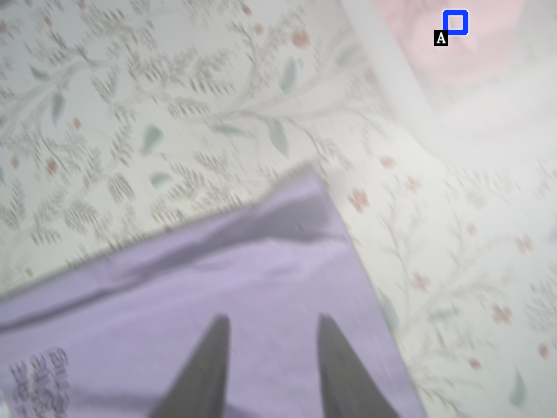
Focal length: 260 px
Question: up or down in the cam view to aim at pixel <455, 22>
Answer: In the camera picture, the jaws need to travel toward pixel <455, 22> by going up.

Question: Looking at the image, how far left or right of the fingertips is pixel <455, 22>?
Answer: The lateral offset of pixel <455, 22> from the gripper fingertips is 13.1 cm right.

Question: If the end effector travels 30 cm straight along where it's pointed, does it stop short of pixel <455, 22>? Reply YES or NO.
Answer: NO

